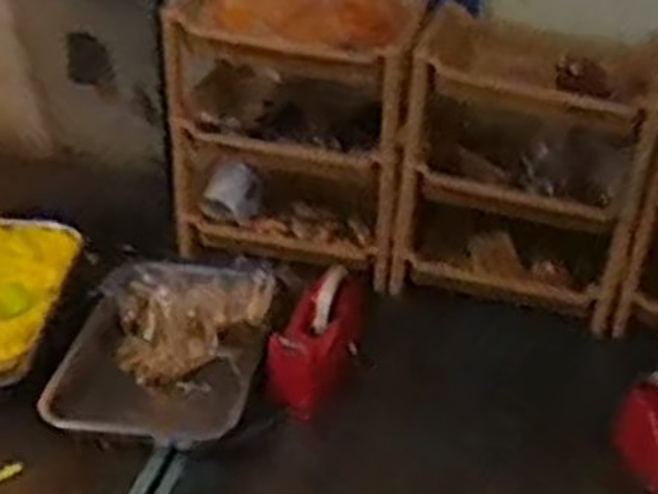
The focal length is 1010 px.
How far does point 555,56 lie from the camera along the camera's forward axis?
1.347m

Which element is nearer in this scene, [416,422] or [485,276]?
[416,422]

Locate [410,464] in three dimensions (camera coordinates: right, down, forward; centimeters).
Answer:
(9.9, 26.4, 122.1)

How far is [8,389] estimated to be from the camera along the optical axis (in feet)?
3.752

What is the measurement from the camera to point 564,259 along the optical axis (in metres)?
1.404

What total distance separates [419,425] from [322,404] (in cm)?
13.6

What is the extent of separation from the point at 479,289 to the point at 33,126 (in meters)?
0.783

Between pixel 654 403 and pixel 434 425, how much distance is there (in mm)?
286

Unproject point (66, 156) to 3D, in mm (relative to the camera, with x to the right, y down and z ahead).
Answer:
(-429, -148, 1696)

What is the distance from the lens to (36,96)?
1632 mm

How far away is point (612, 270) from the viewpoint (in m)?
1.366

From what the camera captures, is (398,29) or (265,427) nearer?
(265,427)

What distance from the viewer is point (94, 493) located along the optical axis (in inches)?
42.11

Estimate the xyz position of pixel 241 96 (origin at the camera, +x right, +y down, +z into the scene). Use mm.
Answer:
(-130, -224, 1530)

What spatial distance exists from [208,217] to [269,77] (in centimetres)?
22.1

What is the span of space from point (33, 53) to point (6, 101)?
117 mm

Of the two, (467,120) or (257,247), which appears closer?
(467,120)

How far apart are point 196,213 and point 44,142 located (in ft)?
1.335

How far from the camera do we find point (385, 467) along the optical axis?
47.66 inches

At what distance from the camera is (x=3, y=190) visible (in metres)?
1.761

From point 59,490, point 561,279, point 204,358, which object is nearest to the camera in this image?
point 59,490

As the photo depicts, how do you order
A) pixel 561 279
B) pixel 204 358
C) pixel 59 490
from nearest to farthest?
1. pixel 59 490
2. pixel 204 358
3. pixel 561 279

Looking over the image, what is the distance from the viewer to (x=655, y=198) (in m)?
1.184
